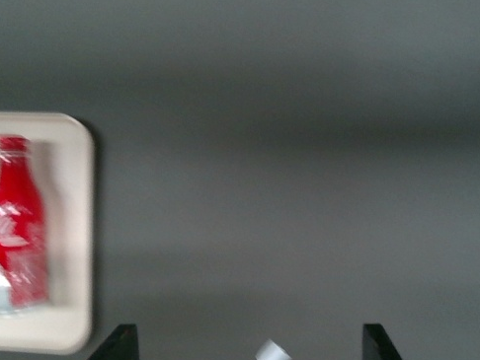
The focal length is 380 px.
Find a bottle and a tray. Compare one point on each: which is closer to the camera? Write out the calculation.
Bottle: at (16, 229), depth ~ 38.6 cm
Tray: at (55, 328), depth ~ 42.6 cm
Compare the depths: 38.6 < 42.6
Closer: bottle
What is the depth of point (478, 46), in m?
0.403
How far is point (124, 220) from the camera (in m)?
0.422
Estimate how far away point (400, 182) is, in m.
0.409
